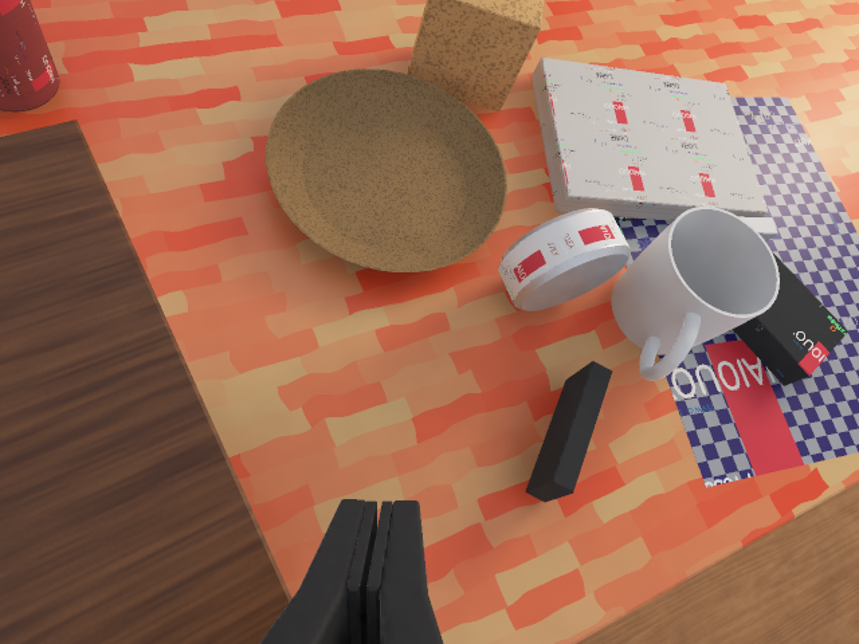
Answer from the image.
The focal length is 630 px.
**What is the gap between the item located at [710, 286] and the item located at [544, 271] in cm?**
~1.2 cm

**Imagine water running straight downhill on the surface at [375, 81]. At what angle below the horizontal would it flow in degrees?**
~41 degrees

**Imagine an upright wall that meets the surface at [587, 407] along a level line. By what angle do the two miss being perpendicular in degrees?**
~1 degree

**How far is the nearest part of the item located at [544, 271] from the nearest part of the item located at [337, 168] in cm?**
~1.9 cm

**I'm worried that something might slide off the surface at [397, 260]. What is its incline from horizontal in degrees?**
~32 degrees

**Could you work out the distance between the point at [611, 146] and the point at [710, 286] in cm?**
~13.7 cm

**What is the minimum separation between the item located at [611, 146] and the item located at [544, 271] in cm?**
~4.1 cm

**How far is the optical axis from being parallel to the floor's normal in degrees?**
~27 degrees

